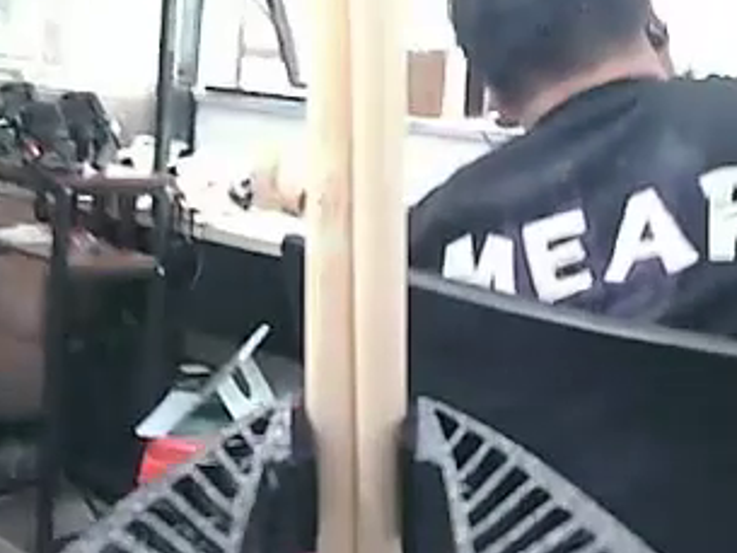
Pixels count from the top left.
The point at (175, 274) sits 2.33 meters from the camera.
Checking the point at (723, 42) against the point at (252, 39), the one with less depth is the point at (723, 42).
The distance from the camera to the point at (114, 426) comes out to 2.40 meters.
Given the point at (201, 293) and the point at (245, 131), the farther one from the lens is the point at (245, 131).
